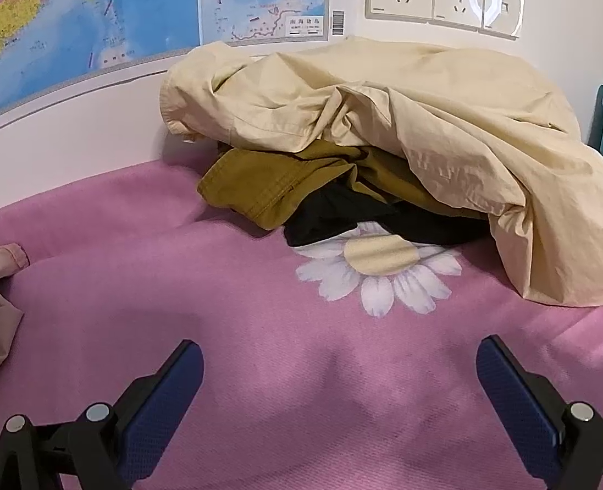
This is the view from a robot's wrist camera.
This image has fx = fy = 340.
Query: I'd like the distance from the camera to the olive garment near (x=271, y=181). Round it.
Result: From the lens, the olive garment near (x=271, y=181) is about 26 cm away.
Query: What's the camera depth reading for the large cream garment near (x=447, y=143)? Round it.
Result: Measured from the camera, the large cream garment near (x=447, y=143) is 21 cm away.
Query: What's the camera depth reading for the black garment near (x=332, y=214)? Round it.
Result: Looking through the camera, the black garment near (x=332, y=214) is about 28 cm away.
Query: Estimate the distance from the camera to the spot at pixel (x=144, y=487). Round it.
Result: The depth of the spot at pixel (x=144, y=487) is 14 cm.
